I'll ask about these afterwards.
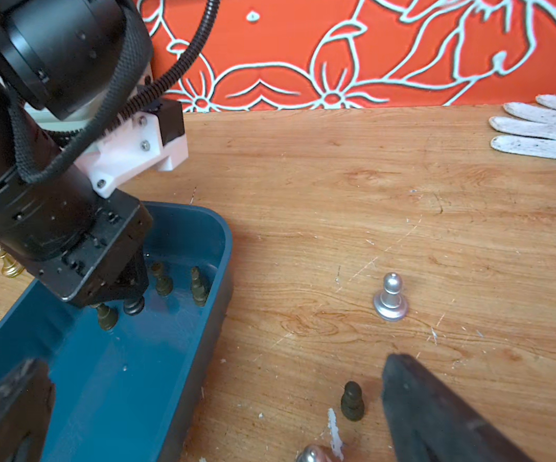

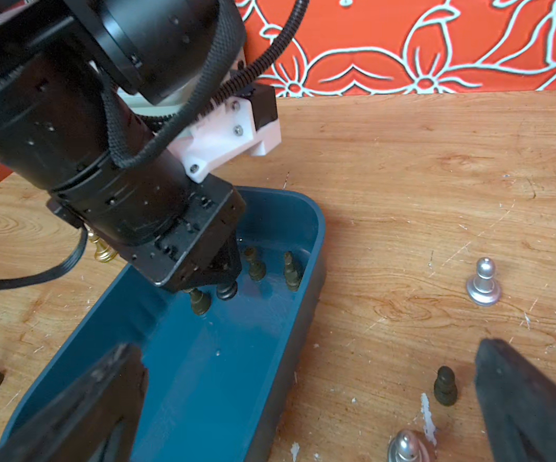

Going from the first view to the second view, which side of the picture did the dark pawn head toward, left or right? right
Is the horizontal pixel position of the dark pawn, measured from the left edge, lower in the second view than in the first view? no
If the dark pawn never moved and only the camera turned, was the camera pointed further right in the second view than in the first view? no
